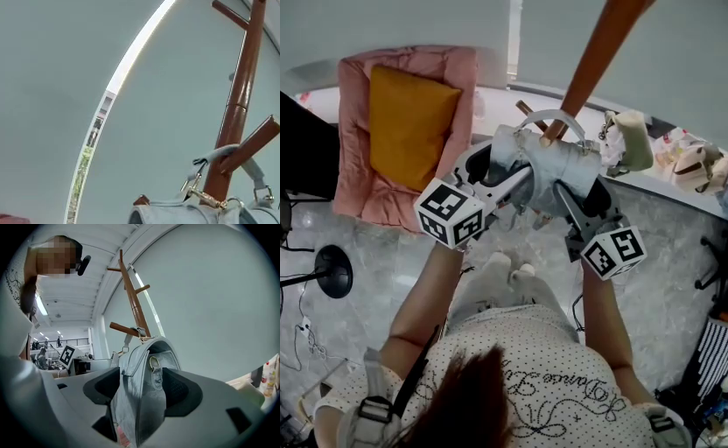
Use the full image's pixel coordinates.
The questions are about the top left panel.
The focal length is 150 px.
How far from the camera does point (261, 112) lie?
90.3cm

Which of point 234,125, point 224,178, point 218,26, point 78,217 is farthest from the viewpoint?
point 218,26

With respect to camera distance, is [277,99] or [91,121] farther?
[277,99]

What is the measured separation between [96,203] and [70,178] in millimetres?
118

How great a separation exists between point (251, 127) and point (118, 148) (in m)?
0.848

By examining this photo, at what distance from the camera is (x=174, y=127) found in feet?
2.102

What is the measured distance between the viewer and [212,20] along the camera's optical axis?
0.853 meters

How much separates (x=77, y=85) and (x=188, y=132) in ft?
1.520

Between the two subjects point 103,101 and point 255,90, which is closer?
point 103,101

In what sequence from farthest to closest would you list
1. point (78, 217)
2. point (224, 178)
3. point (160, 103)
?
point (160, 103) → point (78, 217) → point (224, 178)

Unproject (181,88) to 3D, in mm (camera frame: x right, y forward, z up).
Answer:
(178, 688, 111)

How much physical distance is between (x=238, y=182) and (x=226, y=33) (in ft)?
3.152

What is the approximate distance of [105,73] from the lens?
0.600 metres

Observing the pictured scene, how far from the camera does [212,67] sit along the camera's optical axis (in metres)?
0.779

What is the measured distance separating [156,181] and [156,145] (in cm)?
14.2

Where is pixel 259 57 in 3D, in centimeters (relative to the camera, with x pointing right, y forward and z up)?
(87.4, 100.0, 50.4)

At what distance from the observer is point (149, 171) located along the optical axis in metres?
0.569

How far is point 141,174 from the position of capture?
0.558m

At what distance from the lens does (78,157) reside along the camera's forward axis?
519 millimetres

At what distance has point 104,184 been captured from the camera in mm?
515

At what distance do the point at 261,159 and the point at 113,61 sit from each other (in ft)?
3.547

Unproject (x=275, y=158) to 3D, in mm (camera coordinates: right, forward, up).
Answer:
(1109, 905, -332)
